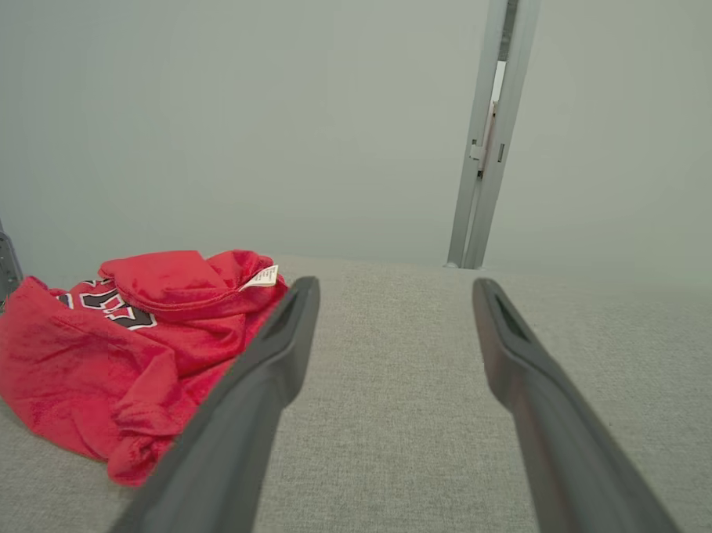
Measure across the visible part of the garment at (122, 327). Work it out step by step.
Physical span ≈ 16.1 cm
Opposite edges: (41, 435), (180, 251)
Span in pixels = √((180 - 41)² + (435 - 251)²) = 231 px
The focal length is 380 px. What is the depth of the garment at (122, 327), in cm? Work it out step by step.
Distance from the camera = focal length × physical span / span in pixels = 380 × 16.1 / 231 = 26.5 cm
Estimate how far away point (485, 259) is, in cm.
82.8
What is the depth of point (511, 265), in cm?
82.9
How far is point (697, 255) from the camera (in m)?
0.817
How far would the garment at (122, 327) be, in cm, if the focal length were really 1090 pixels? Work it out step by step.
Distance from the camera = focal length × physical span / span in pixels = 1090 × 16.1 / 231 = 76.0 cm
